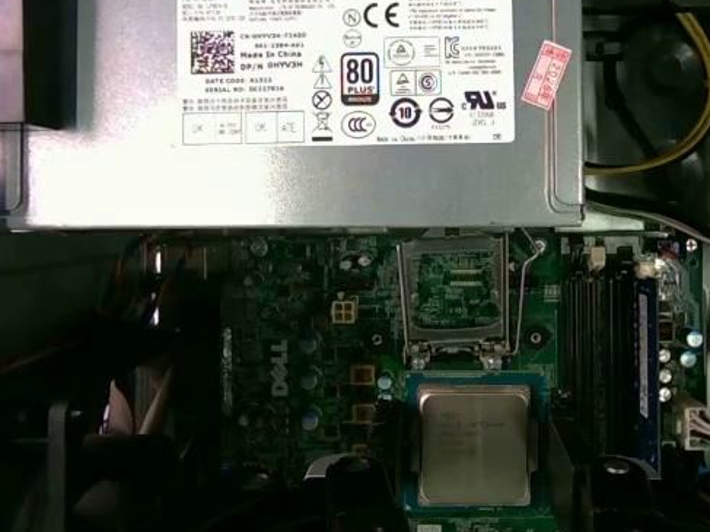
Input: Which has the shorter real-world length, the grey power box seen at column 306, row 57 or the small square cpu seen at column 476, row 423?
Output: The small square cpu.
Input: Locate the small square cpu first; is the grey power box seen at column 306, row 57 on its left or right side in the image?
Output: Left.
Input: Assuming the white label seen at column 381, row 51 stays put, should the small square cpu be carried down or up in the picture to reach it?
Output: Up.
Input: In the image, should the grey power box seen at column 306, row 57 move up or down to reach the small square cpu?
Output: Down.
